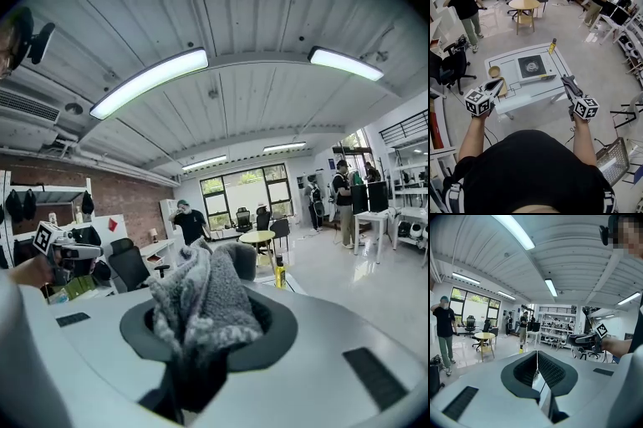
How far into the scene is the point at (x=247, y=201), counting from the camera? (Unit: metres) Just the number.
5.13
Tell me if the point at (x=227, y=205) is beyond 10 m from the camera. Answer yes or no.
no
Between the point at (x=269, y=262) and the point at (x=191, y=199), which is further from where the shot was taken?
point at (x=191, y=199)
how far away is the point at (x=313, y=284) from the camera in this shot
(Unit: metres) Just the number.
1.49
Estimate the distance from the camera to the point at (x=285, y=227). (Unit: metres) Just the number.
2.60
Estimate the real-world distance between the point at (x=269, y=262) and the point at (x=103, y=279). (Unit: metres) Just the number.
2.49
Please estimate how far the point at (x=191, y=199) lies from the point at (x=227, y=205). (Unit: metres) Just the number.
1.51
